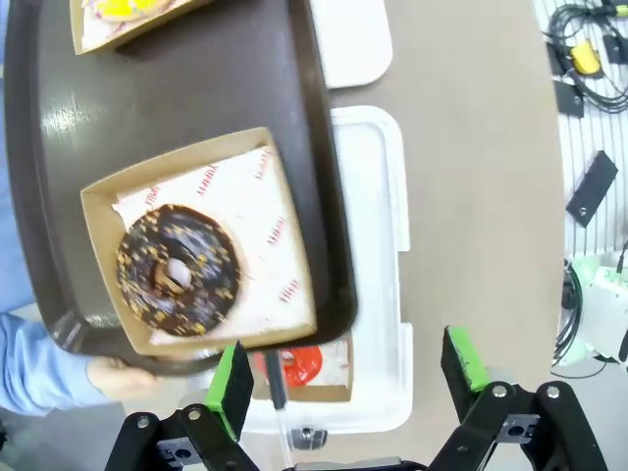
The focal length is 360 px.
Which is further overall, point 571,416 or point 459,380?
point 459,380

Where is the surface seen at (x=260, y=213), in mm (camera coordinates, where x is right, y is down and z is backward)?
(-39, -20, -261)

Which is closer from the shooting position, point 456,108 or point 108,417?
point 456,108

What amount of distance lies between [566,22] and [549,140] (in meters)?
0.34

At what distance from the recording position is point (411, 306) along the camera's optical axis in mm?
464

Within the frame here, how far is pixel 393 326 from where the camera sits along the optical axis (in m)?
0.46

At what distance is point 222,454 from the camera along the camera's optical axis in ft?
0.26

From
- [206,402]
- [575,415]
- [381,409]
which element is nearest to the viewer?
[575,415]

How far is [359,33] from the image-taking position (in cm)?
39.4

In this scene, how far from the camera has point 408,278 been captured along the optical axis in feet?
1.50

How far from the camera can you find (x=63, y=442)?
192.7 cm

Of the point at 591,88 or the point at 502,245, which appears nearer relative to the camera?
the point at 502,245

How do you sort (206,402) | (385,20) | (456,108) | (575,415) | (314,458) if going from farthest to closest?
(314,458) → (456,108) → (385,20) → (206,402) → (575,415)

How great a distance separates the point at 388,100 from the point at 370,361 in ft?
1.15

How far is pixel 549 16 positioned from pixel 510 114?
1.127ft

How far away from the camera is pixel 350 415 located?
0.49 meters

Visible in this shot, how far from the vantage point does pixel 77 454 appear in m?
1.93

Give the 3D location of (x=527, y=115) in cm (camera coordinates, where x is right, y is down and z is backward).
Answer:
(29.0, -16.8, -40.0)

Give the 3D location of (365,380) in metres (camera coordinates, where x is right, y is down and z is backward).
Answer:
(0.076, 0.202, -0.482)

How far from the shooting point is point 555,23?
47.2cm

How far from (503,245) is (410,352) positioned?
0.19 metres

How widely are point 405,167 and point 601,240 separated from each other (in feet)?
1.60

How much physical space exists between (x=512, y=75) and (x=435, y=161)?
171mm
